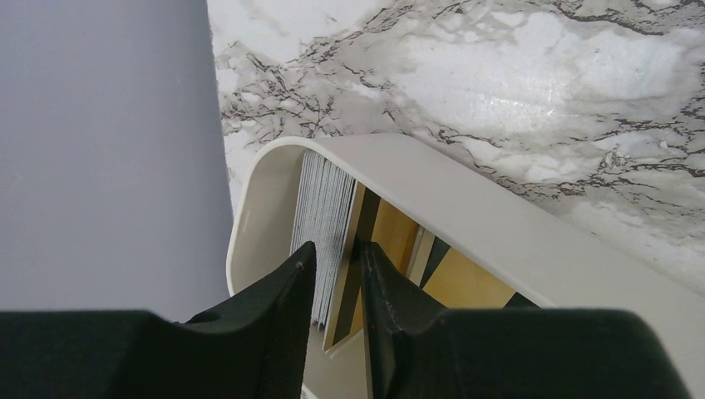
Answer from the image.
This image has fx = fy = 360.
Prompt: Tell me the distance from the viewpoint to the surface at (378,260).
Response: Roughly 11.8cm.

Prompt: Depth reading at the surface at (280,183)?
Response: Roughly 15.6cm.

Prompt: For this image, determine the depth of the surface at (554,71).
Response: Roughly 14.7cm.

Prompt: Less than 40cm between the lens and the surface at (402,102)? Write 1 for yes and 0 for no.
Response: 1

